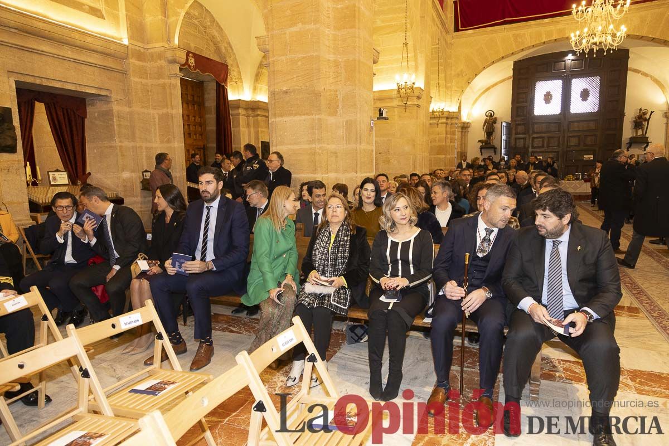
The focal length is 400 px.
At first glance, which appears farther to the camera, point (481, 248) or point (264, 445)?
point (481, 248)

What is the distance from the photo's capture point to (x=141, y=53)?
8219 mm

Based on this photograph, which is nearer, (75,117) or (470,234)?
(470,234)

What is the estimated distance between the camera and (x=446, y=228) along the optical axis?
177 inches

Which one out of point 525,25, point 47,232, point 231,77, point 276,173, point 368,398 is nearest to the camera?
point 368,398

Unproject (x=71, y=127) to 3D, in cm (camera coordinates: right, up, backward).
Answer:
(-518, 187, -793)

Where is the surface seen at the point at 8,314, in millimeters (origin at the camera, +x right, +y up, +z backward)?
(-2267, -637, -2797)

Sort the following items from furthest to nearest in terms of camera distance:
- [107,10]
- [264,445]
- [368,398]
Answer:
[107,10] > [368,398] > [264,445]

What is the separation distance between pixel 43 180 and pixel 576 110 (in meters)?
20.0

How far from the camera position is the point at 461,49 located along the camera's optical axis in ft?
48.1

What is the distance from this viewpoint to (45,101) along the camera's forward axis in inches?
289

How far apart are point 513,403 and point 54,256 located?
4.27 metres

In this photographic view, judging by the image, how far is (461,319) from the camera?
2906 mm

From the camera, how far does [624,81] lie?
56.2ft

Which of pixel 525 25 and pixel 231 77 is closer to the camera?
pixel 231 77

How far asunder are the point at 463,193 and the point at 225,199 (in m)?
3.63

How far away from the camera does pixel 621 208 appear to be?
20.8 ft

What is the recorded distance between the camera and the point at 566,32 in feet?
43.4

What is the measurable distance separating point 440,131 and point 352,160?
9699 millimetres

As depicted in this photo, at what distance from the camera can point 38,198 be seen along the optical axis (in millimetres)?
7027

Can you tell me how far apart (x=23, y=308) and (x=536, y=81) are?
67.6 ft

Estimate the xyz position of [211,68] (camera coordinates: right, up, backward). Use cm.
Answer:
(-310, 386, -1009)

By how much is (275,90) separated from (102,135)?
4267mm
